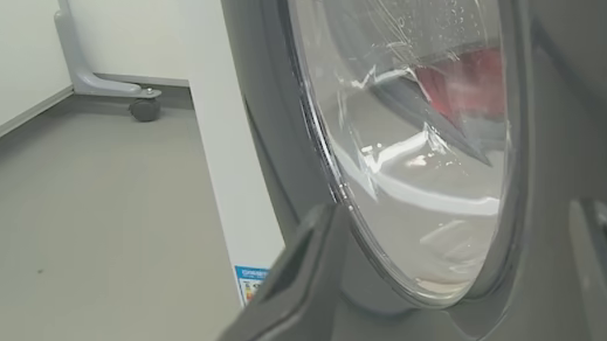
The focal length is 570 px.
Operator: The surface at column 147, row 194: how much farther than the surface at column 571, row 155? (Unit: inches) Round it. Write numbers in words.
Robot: thirty-nine inches
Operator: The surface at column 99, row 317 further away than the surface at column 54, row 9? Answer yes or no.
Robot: no
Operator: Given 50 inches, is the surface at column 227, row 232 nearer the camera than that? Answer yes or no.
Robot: yes
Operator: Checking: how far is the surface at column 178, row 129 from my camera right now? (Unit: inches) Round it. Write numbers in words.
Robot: fifty-three inches
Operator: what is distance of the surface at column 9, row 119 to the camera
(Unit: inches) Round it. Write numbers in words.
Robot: forty-nine inches
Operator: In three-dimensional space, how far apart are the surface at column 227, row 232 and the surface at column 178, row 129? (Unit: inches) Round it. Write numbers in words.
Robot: twenty-nine inches
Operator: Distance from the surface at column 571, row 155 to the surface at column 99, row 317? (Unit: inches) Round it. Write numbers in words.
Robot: thirty-two inches
